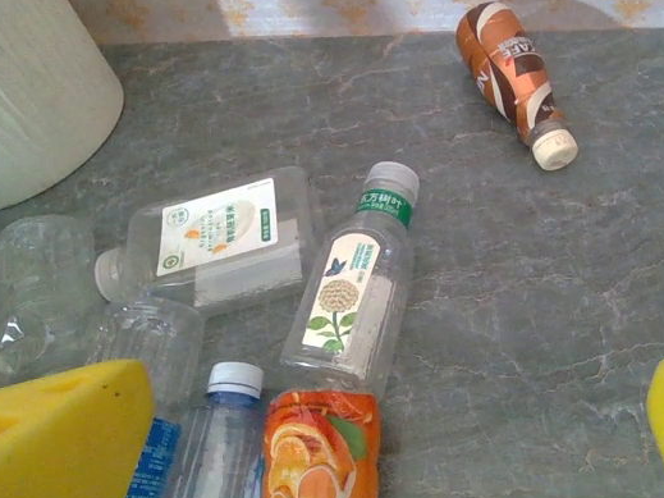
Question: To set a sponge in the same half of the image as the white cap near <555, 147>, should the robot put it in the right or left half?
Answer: right

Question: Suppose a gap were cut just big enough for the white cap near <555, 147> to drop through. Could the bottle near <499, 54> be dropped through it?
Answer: no

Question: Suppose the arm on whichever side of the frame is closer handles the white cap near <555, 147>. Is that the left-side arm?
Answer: no

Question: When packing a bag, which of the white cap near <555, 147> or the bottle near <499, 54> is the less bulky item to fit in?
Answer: the white cap

